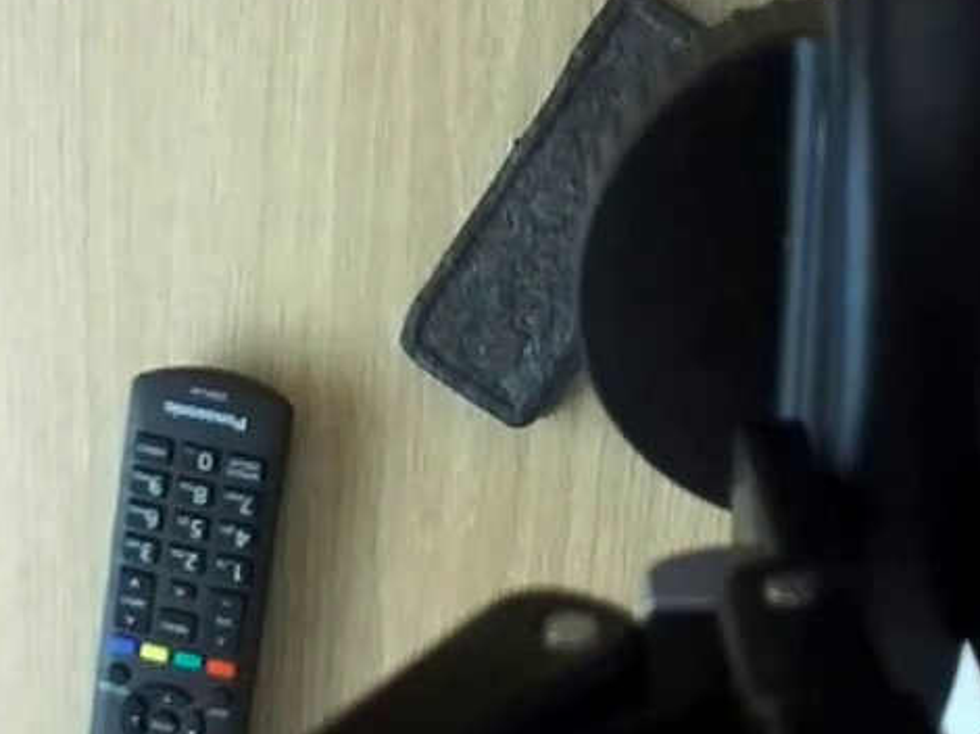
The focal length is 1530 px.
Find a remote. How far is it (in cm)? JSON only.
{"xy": [205, 441], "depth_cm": 45.1}
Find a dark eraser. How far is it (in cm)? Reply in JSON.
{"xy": [493, 330], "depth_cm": 43.1}
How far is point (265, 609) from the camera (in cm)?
48.2
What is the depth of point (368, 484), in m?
0.471
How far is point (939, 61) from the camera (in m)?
0.143
